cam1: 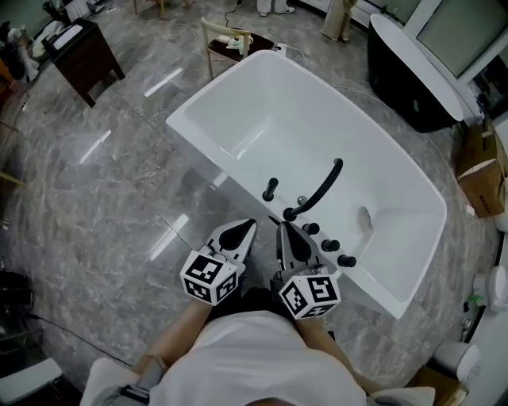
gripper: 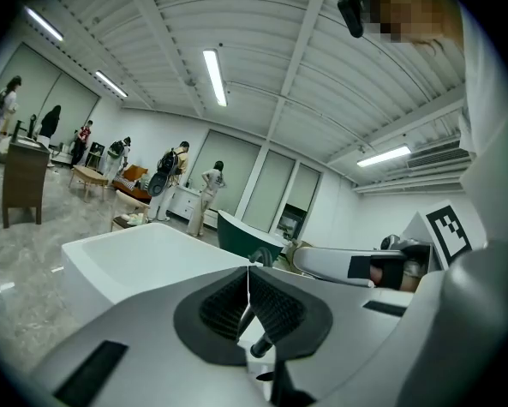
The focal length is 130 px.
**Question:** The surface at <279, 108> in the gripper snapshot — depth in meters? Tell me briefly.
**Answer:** Roughly 1.97 m from the viewpoint.

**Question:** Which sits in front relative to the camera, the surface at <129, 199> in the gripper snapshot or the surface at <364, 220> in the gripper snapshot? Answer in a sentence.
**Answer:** The surface at <129, 199> in the gripper snapshot is closer to the camera.

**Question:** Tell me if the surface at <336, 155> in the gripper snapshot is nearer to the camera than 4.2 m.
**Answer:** yes

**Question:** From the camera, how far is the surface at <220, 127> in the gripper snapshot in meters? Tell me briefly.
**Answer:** Somewhere near 3.19 m.

